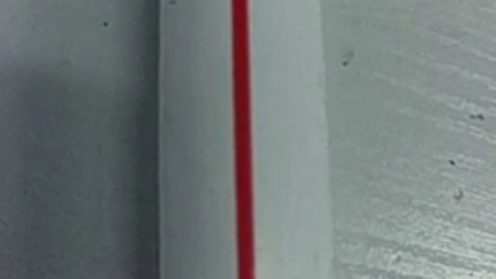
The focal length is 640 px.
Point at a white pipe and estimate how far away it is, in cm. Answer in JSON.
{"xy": [246, 210], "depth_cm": 9.1}
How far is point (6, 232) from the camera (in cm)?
10.3
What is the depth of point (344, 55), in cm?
11.2
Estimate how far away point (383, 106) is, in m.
0.110
